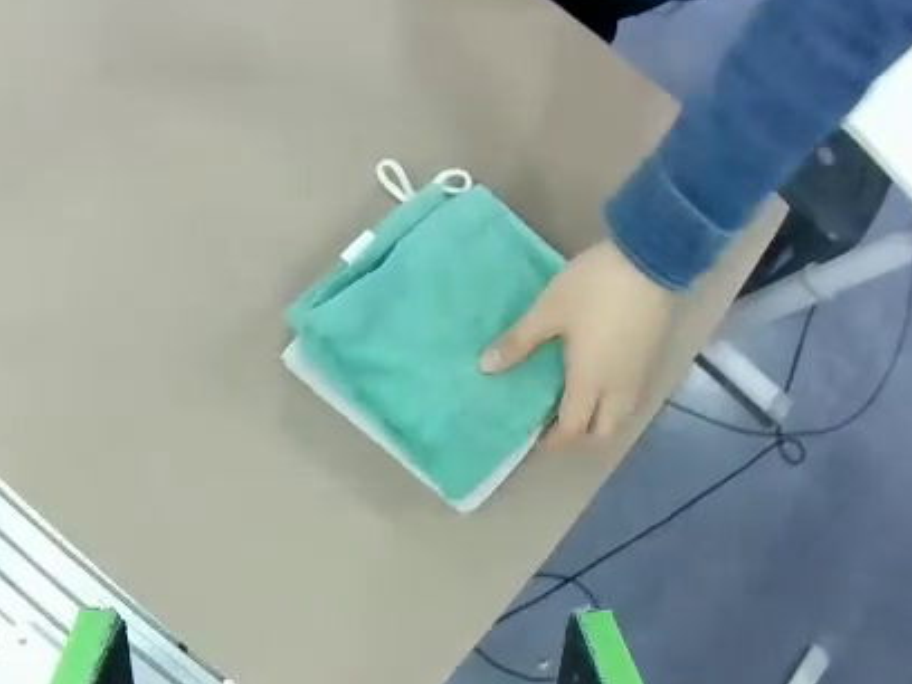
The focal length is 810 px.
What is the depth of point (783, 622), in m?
1.479
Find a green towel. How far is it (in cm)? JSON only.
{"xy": [396, 325], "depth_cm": 55.1}
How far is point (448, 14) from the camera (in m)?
0.633
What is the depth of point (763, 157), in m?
0.414
